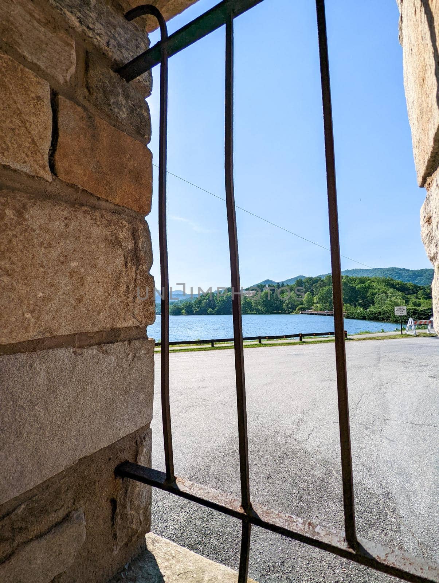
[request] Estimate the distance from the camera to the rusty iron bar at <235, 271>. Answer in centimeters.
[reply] 63.1 cm
